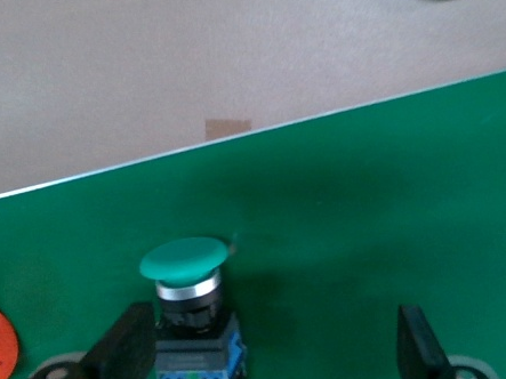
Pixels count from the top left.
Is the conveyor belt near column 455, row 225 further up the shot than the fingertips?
Yep.
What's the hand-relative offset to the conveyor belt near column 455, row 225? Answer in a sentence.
Travel 7.9 cm to the right, 2.4 cm up and 4.3 cm forward.
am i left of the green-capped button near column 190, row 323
nope
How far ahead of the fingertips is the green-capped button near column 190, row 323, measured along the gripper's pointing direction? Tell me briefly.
Still 2.4 cm.
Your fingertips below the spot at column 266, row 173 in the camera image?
Yep.
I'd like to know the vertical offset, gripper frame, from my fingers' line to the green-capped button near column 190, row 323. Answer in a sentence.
Moving 1.4 cm down aligns it.
